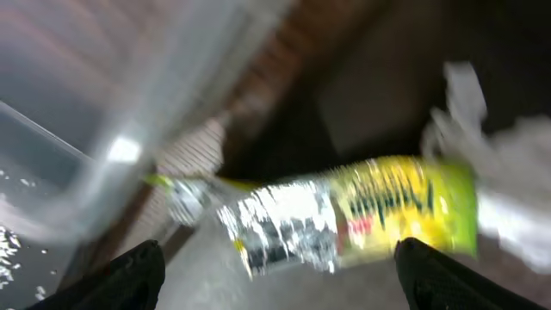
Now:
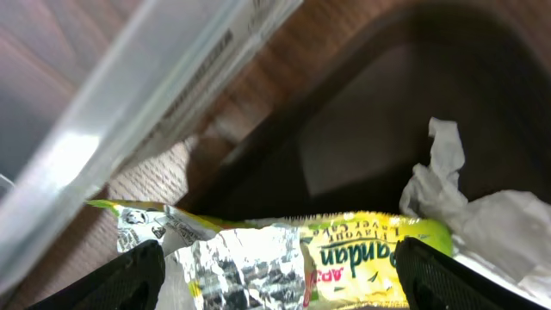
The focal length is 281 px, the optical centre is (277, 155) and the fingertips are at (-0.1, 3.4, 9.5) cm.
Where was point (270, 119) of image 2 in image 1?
[293, 85]
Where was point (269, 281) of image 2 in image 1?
[305, 237]
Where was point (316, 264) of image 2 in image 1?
[346, 217]
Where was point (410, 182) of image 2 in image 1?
[428, 125]
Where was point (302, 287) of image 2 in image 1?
[336, 240]
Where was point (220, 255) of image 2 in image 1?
[259, 213]
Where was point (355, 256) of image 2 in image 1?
[383, 207]
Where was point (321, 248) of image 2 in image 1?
[350, 202]
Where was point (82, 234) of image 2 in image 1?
[139, 206]
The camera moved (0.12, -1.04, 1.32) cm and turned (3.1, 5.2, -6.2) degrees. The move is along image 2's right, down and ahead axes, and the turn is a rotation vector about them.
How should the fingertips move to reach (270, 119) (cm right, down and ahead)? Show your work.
In image 1: (293, 85)
Lens distortion: small
Corrected for the turn = (293, 85) rotated by (-3.1, -5.2, 6.2) degrees = (274, 102)
Parallax in y = 102 - 119 = -17 px
Pixels from centre = 102 - 155 = -53 px
Depth = (focal length · move down - pixels from centre · move ahead) / parallax = (281 · (-1.04) - (-53) · 1.32) / (-17) = (-292.24 - (-69.96)) / (-17) = -222.28 / (-17) = 13.1 cm
Right of the camera = (x - centre x) · depth / focal length = (270 - 277) · 13.1 / 281 = -0.3 cm
Down from the camera = (y - centre y) · depth / focal length = (119 - 155) · 13.1 / 281 = -1.7 cm
From the fingertips = (right, down, depth) - fingertips = (-0.3, -1.7, 13.1) - (-0.1, 3.4, 9.5) = (-0.2, -5.1, 3.6) cm
Between the fingers? no
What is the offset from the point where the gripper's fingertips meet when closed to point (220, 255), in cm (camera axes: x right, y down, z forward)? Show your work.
In image 1: (259, 213)
Lens distortion: small
Corrected for the turn = (259, 213) rotated by (-3.1, -5.2, 6.2) degrees = (226, 226)
Parallax in y = 226 - 255 = -29 px
Pixels from centre = 226 - 155 = 71 px
Depth = (focal length · move down - pixels from centre · move ahead) / parallax = (281 · (-1.04) - 71 · 1.32) / (-29) = (-292.24 - 93.72) / (-29) = -385.96 / (-29) = 13.3 cm
Right of the camera = (x - centre x) · depth / focal length = (220 - 277) · 13.3 / 281 = -2.7 cm
Down from the camera = (y - centre y) · depth / focal length = (255 - 155) · 13.3 / 281 = 4.7 cm
From the fingertips = (right, down, depth) - fingertips = (-2.7, 4.7, 13.3) - (-0.1, 3.4, 9.5) = (-2.6, 1.3, 3.8) cm
Between the fingers? no
